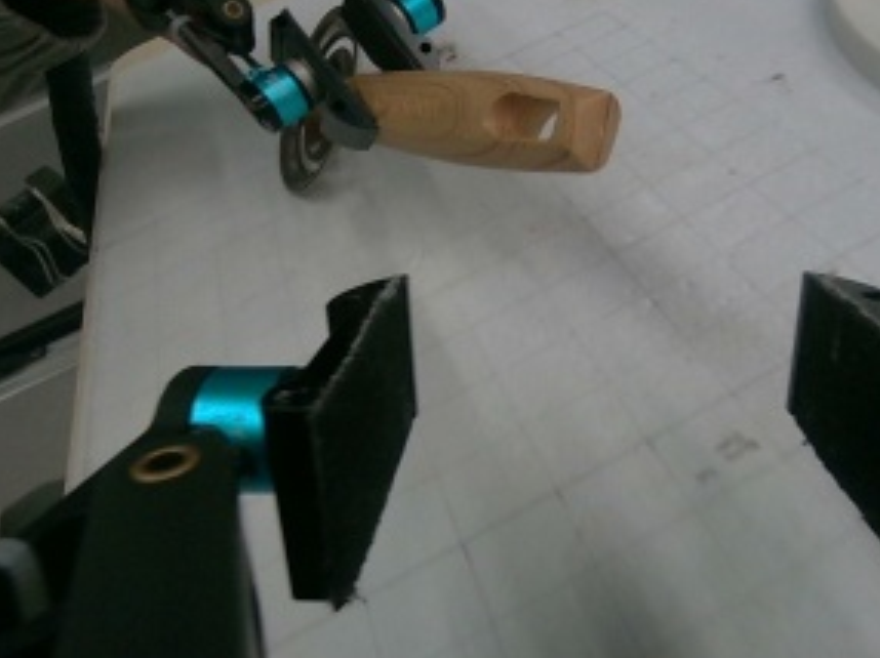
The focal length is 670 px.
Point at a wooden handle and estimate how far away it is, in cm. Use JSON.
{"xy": [487, 121], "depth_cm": 15.8}
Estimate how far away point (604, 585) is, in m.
0.135
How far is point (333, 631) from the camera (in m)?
0.142
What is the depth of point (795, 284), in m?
0.173
